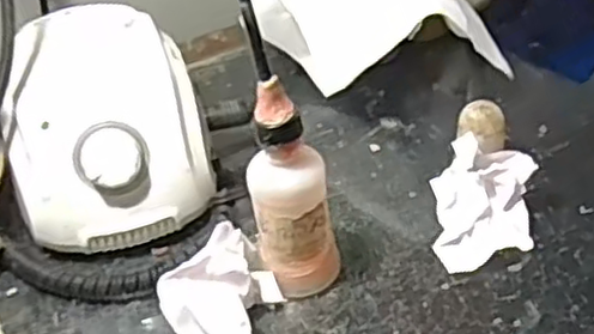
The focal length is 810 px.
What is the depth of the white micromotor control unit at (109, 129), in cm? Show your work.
Edge pixels: (109, 4), (109, 252)
True span ≈ 14.0 cm
Span in pixels = 252 − 4 = 248 px
Depth = focal length × true span ÷ span in pixels = 810 × 14.0 ÷ 248 = 45.7 cm
